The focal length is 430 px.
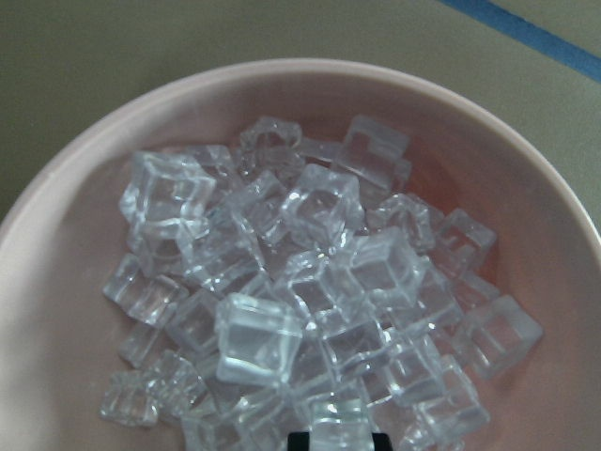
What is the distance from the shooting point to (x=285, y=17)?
205 mm

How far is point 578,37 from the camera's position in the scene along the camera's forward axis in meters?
0.213

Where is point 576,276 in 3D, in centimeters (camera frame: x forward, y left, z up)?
(14.0, -8.9, -1.7)

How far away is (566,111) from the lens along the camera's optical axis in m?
0.219

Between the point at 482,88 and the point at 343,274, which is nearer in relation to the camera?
the point at 343,274

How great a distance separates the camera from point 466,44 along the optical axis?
0.211 meters

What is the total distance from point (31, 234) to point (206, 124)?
0.062 metres

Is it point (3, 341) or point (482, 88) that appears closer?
point (3, 341)

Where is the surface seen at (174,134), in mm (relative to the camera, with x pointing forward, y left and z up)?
(141, 41, 29)

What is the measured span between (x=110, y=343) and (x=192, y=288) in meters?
0.048

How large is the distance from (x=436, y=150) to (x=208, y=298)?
9.9cm

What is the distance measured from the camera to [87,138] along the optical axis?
116mm

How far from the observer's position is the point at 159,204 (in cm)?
14.2

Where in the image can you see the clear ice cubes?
(310,281)

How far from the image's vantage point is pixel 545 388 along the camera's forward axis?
16.3 cm

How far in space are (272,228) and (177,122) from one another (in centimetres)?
4.9

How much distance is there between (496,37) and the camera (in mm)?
211

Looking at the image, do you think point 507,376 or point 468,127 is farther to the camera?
point 507,376
